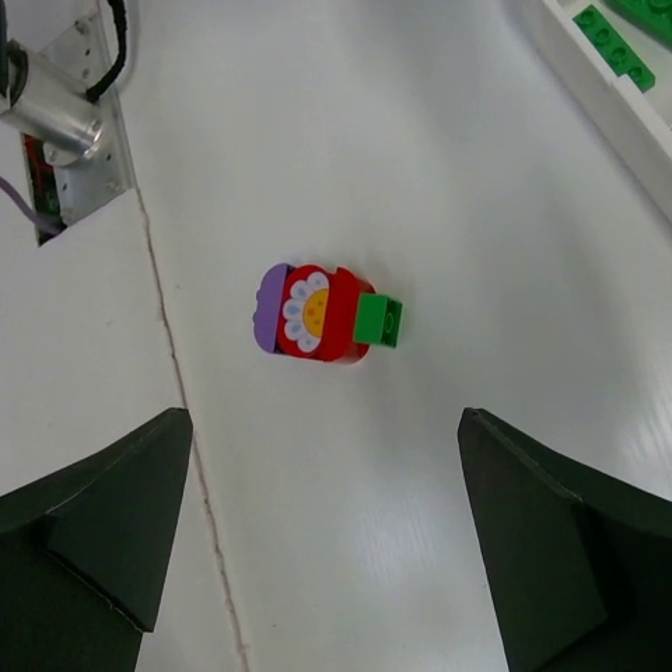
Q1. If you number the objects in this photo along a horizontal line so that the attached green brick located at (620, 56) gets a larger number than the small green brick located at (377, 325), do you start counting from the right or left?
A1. left

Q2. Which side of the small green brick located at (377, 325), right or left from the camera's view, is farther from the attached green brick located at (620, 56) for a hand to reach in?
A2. left

